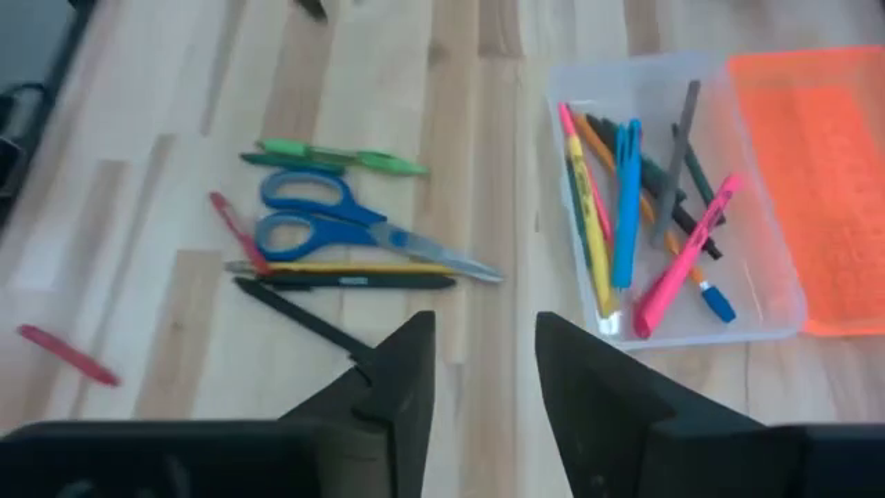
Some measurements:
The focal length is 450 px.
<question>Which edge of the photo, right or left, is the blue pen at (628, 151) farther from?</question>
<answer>left</answer>
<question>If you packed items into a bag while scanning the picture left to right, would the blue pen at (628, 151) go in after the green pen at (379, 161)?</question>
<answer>yes</answer>
